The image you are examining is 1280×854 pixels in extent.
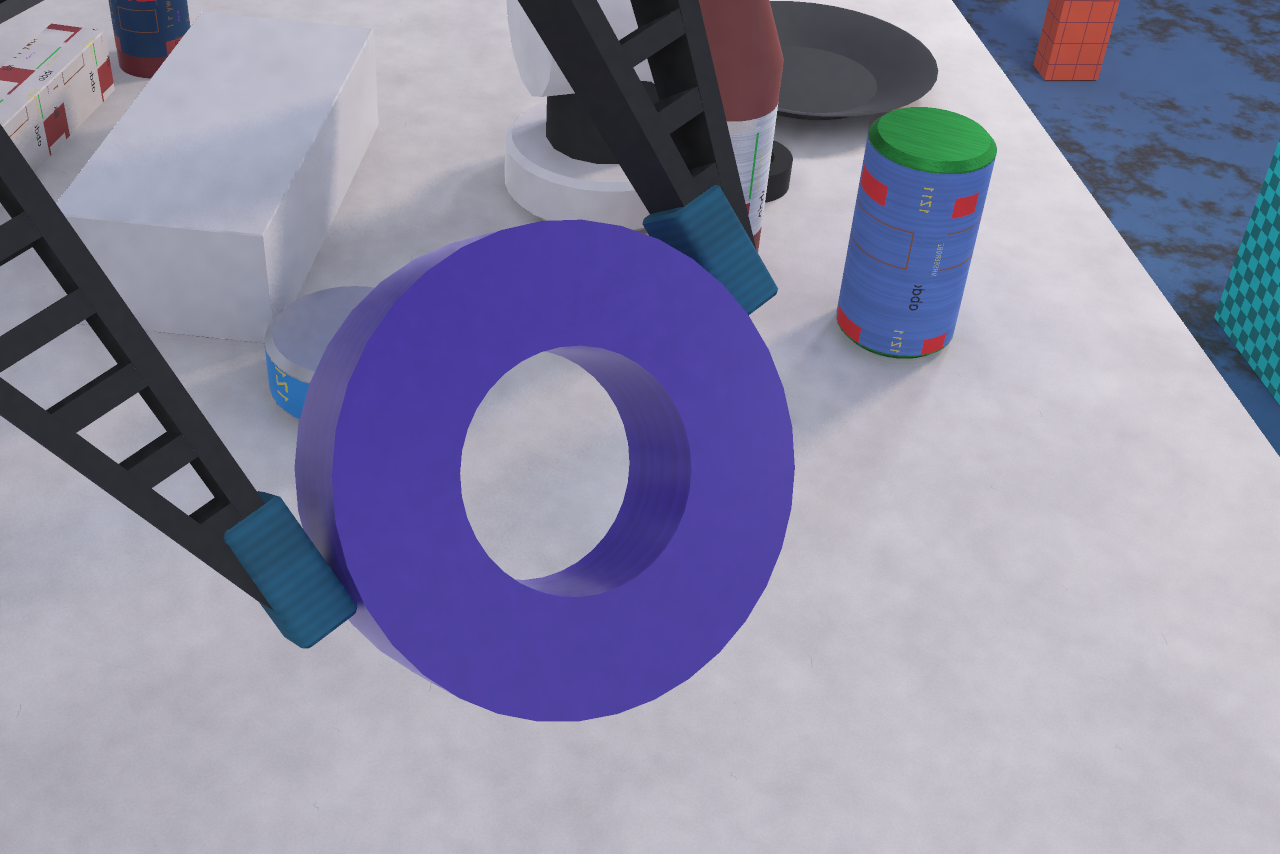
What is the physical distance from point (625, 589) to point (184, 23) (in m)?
0.93

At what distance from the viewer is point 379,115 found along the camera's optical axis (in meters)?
1.01

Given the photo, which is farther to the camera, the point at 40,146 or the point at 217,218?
the point at 40,146

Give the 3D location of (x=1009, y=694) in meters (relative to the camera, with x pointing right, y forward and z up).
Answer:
(0.157, 0.645, -0.114)

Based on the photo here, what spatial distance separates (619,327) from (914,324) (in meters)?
0.64

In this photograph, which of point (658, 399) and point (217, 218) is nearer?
point (658, 399)

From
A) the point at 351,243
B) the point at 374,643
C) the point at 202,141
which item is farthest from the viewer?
the point at 351,243

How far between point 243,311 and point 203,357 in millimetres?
32

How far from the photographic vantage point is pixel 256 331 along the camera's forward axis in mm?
798

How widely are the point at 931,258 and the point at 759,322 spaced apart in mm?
109

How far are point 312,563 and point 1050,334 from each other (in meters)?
0.73

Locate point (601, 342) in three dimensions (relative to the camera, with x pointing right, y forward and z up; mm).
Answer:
(-5, 194, 11)

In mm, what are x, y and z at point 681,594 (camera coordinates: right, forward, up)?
(5, 200, -22)

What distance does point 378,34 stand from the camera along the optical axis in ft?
3.62

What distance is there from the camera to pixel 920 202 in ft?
2.51

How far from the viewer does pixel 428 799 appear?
22.97 inches

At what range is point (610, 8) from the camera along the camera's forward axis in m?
0.83

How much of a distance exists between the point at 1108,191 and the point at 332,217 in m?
1.71

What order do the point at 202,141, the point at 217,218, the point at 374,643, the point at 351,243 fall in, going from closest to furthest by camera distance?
the point at 374,643 → the point at 217,218 → the point at 202,141 → the point at 351,243

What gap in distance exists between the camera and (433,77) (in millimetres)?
1056

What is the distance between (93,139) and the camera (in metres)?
0.96

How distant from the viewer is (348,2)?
1.14 meters
